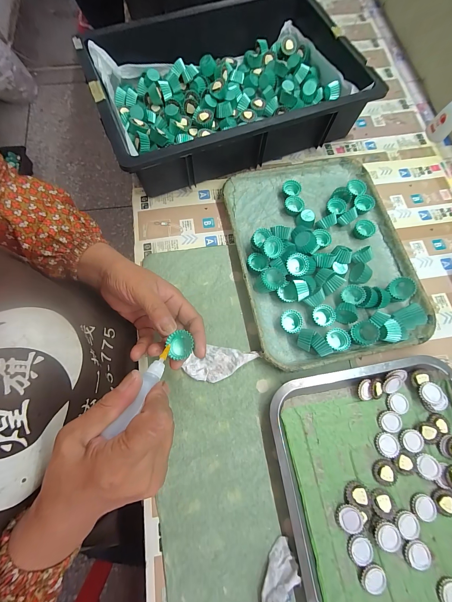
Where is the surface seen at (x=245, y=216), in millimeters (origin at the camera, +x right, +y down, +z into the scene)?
(34, -145, 419)

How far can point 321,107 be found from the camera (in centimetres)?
37.3

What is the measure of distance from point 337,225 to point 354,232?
29 millimetres

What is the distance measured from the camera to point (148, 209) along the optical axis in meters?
0.425

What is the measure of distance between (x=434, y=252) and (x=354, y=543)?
1.430 ft

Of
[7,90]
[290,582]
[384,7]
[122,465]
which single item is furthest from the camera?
[7,90]

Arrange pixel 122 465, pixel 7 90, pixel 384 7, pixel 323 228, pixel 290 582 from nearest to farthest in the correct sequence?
pixel 122 465, pixel 290 582, pixel 323 228, pixel 384 7, pixel 7 90

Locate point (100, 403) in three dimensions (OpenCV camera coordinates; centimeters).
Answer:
(-10.3, 8.5, 20.1)

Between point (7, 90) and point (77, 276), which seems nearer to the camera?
point (77, 276)

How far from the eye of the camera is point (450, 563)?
0.282 meters

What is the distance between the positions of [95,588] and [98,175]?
1.688m

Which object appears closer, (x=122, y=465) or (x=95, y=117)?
(x=122, y=465)

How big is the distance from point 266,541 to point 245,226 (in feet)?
1.406

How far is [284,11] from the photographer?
48.8 centimetres

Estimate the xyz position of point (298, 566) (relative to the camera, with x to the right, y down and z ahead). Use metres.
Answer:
(0.080, 0.296, 0.271)

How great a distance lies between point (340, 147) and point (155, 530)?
679mm

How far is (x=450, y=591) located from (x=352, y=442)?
166 millimetres

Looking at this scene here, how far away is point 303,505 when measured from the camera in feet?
0.950

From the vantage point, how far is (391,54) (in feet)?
1.853

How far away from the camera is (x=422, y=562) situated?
0.276 m

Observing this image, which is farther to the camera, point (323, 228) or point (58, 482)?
point (323, 228)

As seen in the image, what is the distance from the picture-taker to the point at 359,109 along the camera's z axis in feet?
1.382

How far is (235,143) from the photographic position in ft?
1.212
